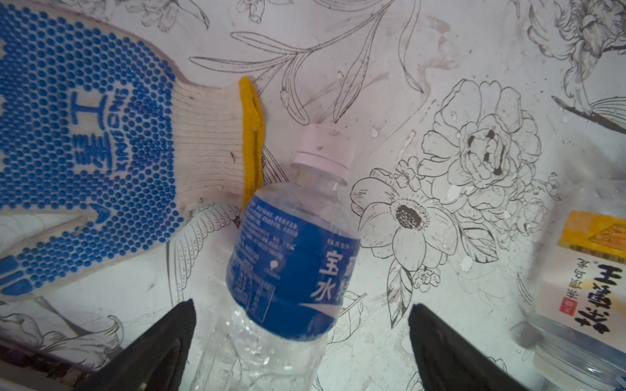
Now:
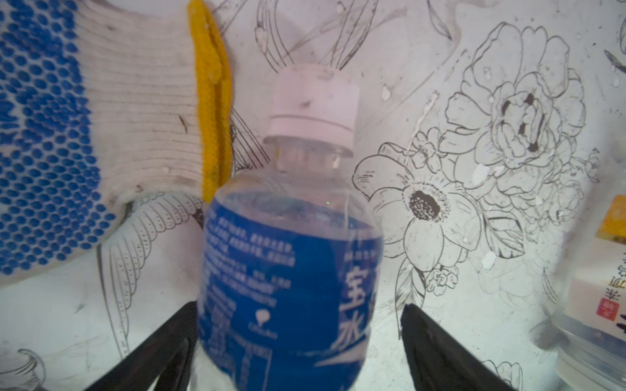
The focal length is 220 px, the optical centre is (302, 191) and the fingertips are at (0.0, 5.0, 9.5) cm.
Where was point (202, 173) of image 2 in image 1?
[244, 190]
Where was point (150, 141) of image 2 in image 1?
[210, 168]
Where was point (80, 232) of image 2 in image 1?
[160, 230]
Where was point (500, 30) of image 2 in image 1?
[462, 85]
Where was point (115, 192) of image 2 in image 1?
[185, 203]
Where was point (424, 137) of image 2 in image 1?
[405, 163]
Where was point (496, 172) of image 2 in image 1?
[467, 191]
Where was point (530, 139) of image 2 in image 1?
[494, 165]
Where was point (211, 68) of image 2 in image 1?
[253, 122]
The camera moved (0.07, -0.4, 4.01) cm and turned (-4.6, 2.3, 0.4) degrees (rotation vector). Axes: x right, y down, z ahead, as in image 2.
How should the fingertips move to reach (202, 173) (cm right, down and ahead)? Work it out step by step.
Match in image 1: (244, 190)
Lens distortion: small
Without the rotation = (244, 190) rotated by (4.6, -2.3, -0.4) degrees = (234, 173)
Disparity in x = 234 - 202 = 32 px
Pixels from centre = 234 - 302 = -68 px
Depth = (focal length * move right - pixels from centre * move ahead) / disparity = (220 * 0.07 - (-68) * 4.01) / 32 = (15.4 - (-272.68)) / 32 = 288.08 / 32 = 9.0 cm
Right of the camera = (x - centre x) * depth / focal length = (202 - 302) * 9.0 / 220 = -4.1 cm
Down from the camera = (y - centre y) * depth / focal length = (173 - 191) * 9.0 / 220 = -0.7 cm
From the fingertips = (right, down, depth) - fingertips = (-4.1, -0.7, 9.0) - (0.0, 5.0, 9.5) = (-4.1, -5.7, -0.5) cm
Between the fingers? no
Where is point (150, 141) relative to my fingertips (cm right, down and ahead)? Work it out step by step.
Match in image 1: (210, 168)
Lens distortion: small
Without the rotation = (210, 168) rotated by (4.6, -2.3, -0.4) degrees = (198, 150)
Disparity in x = 198 - 150 = 48 px
Pixels from centre = 198 - 302 = -104 px
Depth = (focal length * move right - pixels from centre * move ahead) / disparity = (220 * 0.07 - (-104) * 4.01) / 48 = (15.4 - (-417.04)) / 48 = 432.44 / 48 = 9.0 cm
Right of the camera = (x - centre x) * depth / focal length = (150 - 302) * 9.0 / 220 = -6.2 cm
Down from the camera = (y - centre y) * depth / focal length = (141 - 191) * 9.0 / 220 = -2.0 cm
From the fingertips = (right, down, depth) - fingertips = (-6.2, -2.0, 9.0) - (0.0, 5.0, 9.5) = (-6.2, -7.0, -0.5) cm
Between the fingers? no
